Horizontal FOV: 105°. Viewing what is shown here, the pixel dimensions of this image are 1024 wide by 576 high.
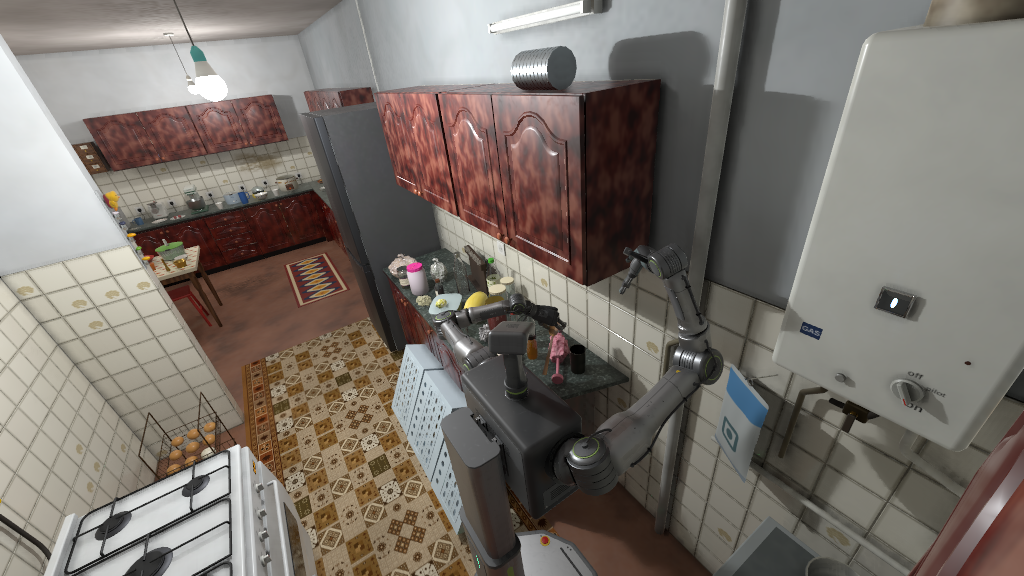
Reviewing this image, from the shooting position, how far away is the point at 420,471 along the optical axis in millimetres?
2570

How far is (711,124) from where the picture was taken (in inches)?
43.04

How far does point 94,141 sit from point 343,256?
315.2 centimetres

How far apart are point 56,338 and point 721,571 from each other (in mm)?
3521

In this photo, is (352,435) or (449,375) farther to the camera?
(352,435)

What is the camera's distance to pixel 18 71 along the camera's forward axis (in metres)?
1.91

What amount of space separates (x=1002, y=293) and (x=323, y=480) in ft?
10.05

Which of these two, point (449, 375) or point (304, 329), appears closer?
point (449, 375)

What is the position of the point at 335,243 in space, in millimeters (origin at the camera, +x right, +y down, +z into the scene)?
(-2782, -701, 6268)

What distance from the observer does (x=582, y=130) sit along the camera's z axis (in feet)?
3.73

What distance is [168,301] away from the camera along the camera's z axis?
258.2 centimetres

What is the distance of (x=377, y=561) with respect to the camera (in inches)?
83.66

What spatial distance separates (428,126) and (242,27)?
3947 mm

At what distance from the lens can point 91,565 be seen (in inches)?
54.78

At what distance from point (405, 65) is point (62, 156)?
1.98m

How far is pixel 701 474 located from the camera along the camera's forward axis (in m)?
1.72

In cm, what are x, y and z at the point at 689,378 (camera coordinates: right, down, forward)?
(47.8, 24.4, 107.1)

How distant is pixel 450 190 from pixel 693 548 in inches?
85.62

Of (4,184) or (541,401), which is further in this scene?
(4,184)

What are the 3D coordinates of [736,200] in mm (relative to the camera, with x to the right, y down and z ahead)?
(662, -258, 1172)

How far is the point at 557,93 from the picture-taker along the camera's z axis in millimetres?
1185

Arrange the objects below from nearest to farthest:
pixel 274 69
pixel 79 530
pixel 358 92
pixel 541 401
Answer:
pixel 541 401, pixel 79 530, pixel 358 92, pixel 274 69

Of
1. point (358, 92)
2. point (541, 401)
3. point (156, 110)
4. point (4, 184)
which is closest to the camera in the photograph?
point (541, 401)
